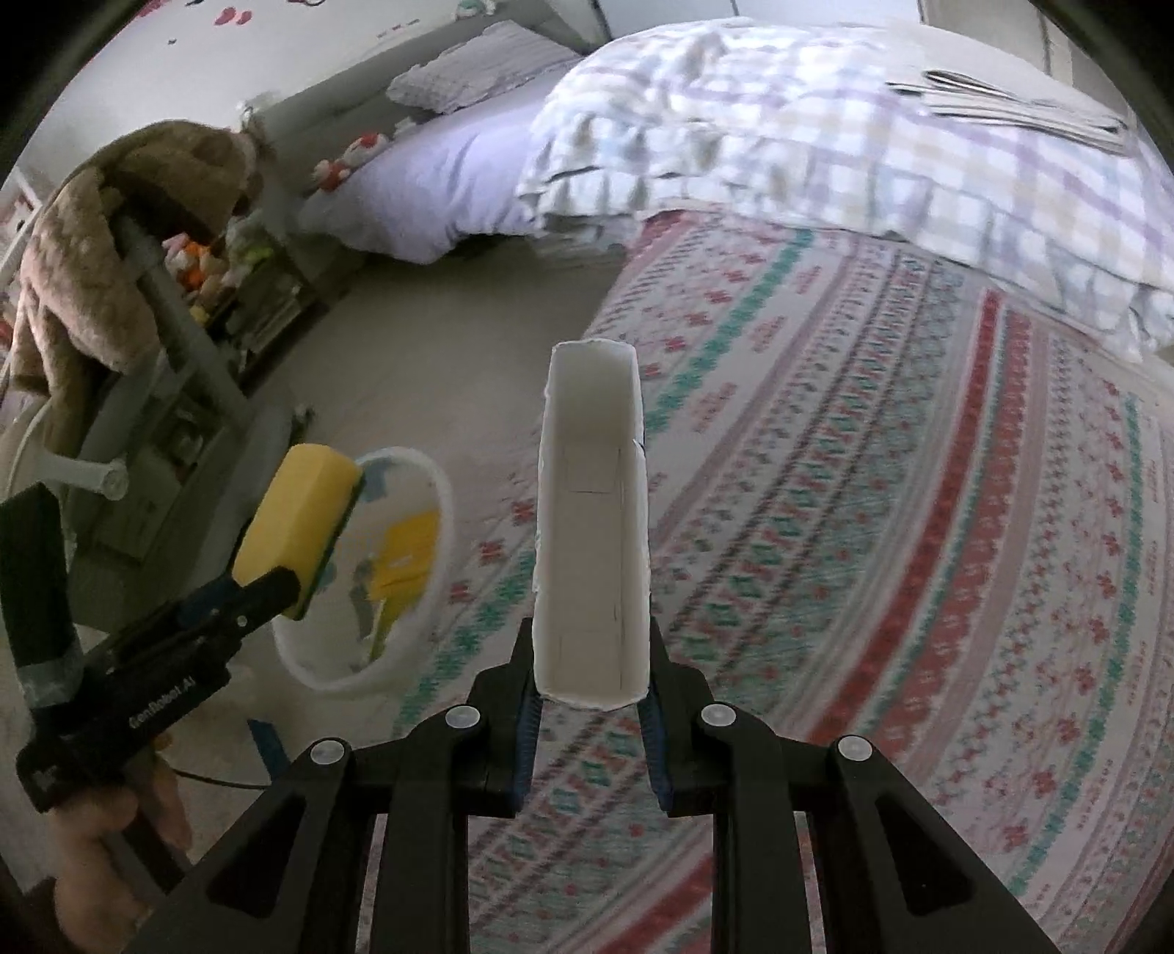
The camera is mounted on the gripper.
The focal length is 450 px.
Comparing how far the white paper box seen at x=593, y=577 and the patterned bedspread seen at x=915, y=501 are from the camera, the nearer is the white paper box.
The range from the camera to the yellow sponge seen at x=312, y=494 is 0.196 m.
Measured across, the white paper box seen at x=593, y=577 comes to 0.023 m.
The estimated distance from the yellow sponge seen at x=312, y=494 to the patterned bedspread seen at x=915, y=501 is 0.298 m.
